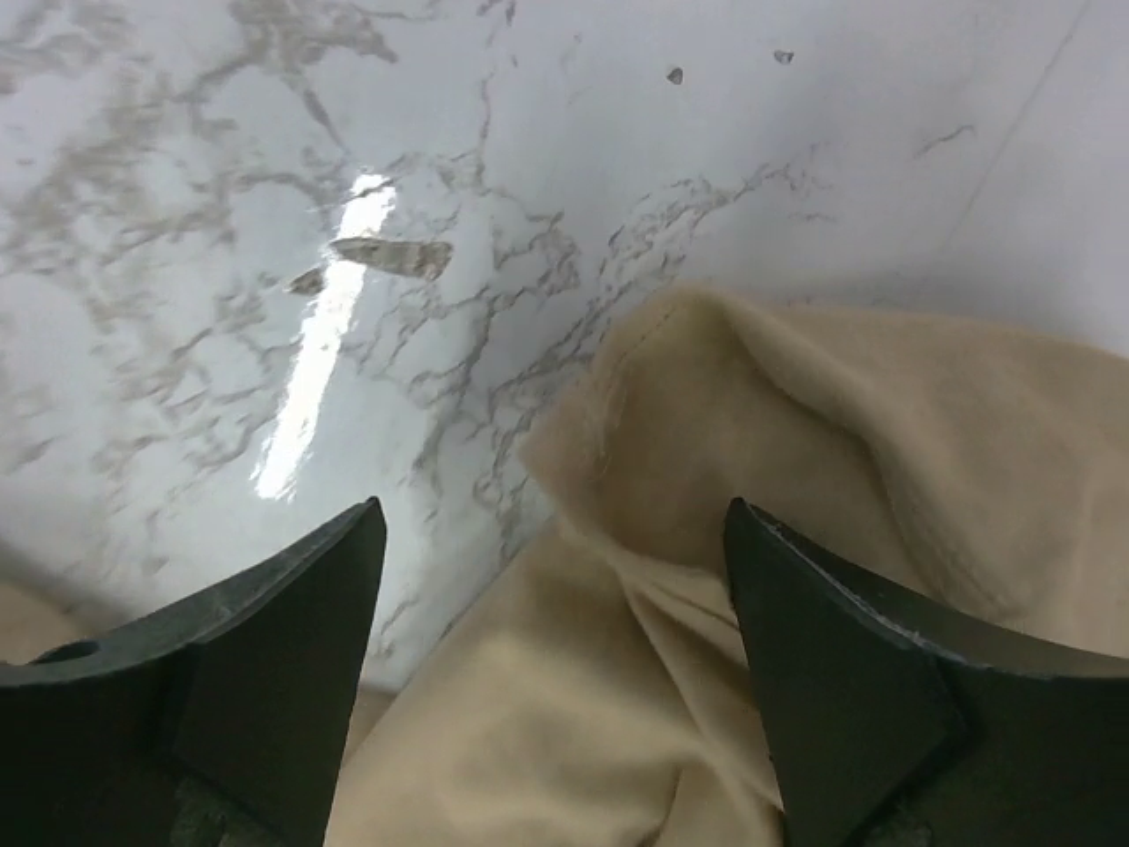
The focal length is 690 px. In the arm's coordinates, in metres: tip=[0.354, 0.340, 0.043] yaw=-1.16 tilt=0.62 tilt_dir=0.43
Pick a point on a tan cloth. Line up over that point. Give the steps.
Tan cloth: at (946, 450)
Where the gripper would land: (552, 521)
Gap right in the image ≈ 0.081 m
Gap up in the image ≈ 0.017 m
Image right, in the arm's axes = (cos(yaw), sin(yaw)) = (cos(-1.16), sin(-1.16)) = (0.399, -0.917)
Image up, in the arm's axes = (-sin(yaw), cos(yaw)) = (0.917, 0.399)
Move = gap right × image right + gap up × image up = 0.081 × (0.399, -0.917) + 0.017 × (0.917, 0.399) = (0.048, -0.067) m
Target = tip + move = (0.354, 0.340) + (0.048, -0.067) = (0.402, 0.273) m
Distance to move = √(0.048² + (-0.067)²) = 0.082 m
Already lined up (within 0.02 m)? 0.082 ≥ 0.02, so no
